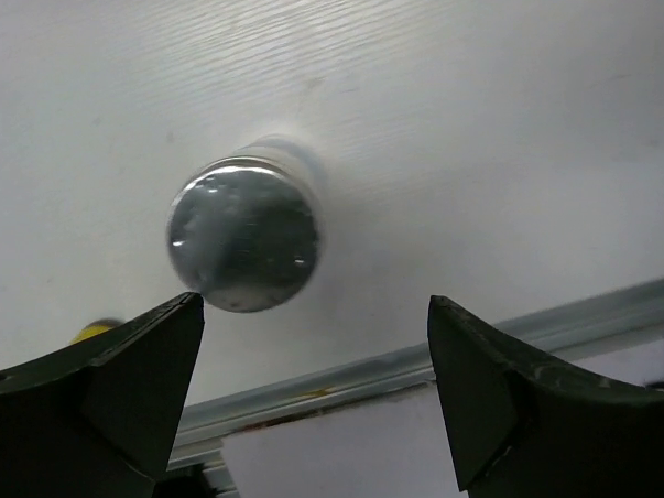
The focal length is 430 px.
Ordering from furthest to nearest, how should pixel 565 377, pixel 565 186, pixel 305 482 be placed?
pixel 305 482 > pixel 565 186 > pixel 565 377

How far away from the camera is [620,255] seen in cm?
32.4

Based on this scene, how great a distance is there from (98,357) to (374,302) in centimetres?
25.5

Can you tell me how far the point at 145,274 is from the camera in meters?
0.316

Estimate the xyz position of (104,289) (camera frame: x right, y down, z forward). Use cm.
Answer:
(-17.0, 3.0, 31.9)

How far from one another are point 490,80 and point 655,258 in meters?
0.189

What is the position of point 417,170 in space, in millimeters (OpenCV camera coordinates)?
(59, -54, 299)

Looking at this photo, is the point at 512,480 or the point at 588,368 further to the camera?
the point at 588,368

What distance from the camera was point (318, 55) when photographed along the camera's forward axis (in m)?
0.275

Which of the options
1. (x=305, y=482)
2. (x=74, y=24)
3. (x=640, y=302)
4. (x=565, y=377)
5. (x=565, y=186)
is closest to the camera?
(x=565, y=377)

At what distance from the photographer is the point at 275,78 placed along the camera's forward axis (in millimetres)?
278

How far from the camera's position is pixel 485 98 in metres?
0.286

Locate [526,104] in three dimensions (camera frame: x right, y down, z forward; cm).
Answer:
(13.0, -9.6, 28.8)

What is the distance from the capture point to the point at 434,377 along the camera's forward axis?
0.351m

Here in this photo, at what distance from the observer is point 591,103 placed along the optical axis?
0.289m

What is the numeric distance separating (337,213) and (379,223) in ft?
0.101

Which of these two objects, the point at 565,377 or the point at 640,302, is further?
the point at 640,302

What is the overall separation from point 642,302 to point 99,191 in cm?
41.5

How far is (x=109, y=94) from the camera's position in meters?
0.277

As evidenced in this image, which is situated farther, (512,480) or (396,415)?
(396,415)

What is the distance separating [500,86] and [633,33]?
0.290 ft

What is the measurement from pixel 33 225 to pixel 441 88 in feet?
0.974

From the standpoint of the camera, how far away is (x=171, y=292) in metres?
0.321
